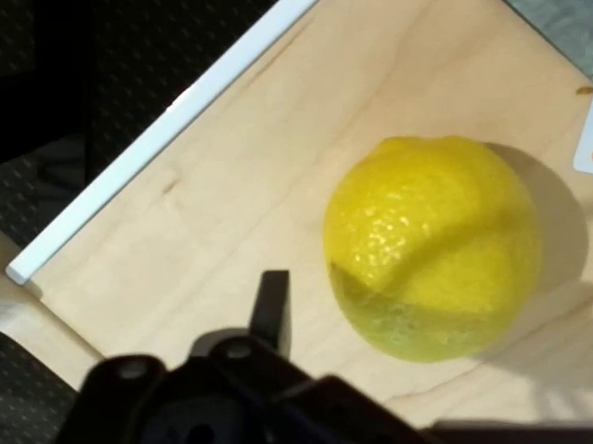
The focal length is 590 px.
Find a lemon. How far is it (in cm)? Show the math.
Pixel: (431, 235)
Edge pixels: (431, 139), (434, 360)
Size in the image = sqrt((434 - 431)^2 + (360 - 139)^2) = 221 px
Real size: about 6.4 cm
Distance = focal length * real size / size in the image = 590 * 6.4 / 221 = 17.1 cm
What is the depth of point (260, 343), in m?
0.118
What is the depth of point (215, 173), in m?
0.211
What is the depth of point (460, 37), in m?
0.197
